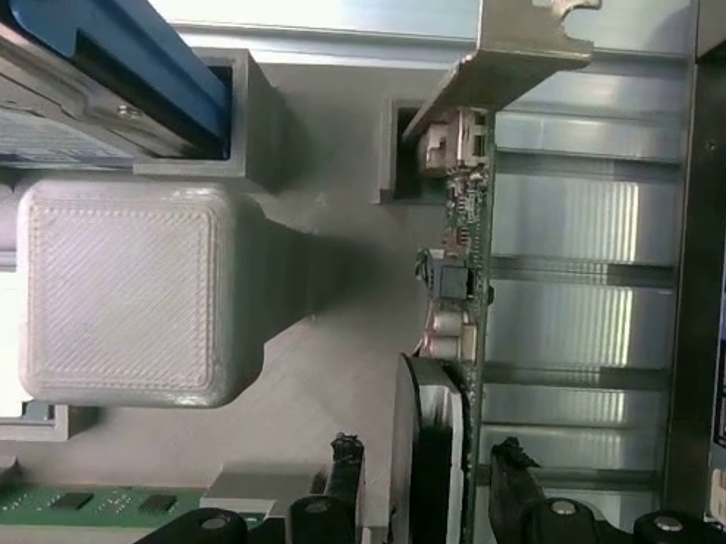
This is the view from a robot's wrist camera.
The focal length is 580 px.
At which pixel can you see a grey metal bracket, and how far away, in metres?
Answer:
[514, 47], 0.09 metres
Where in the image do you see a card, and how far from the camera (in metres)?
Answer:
[459, 291], 0.14 metres
